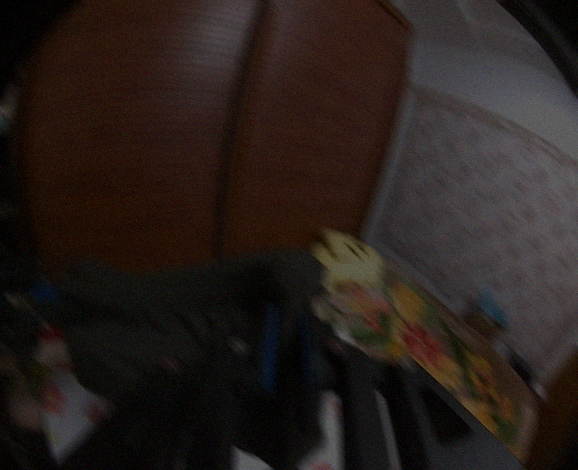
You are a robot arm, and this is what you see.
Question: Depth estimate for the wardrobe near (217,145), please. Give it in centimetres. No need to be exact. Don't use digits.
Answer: fifty-five centimetres

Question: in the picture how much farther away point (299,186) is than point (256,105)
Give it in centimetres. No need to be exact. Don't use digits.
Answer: twenty-five centimetres

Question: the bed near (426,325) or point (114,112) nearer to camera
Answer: point (114,112)

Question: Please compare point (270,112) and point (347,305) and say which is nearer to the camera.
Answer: point (270,112)

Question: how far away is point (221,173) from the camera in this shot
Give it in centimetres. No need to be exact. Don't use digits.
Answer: sixty-one centimetres

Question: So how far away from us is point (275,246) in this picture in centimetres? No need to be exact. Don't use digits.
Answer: eighty-seven centimetres

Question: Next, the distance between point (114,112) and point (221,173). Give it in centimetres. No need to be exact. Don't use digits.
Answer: thirty-five centimetres

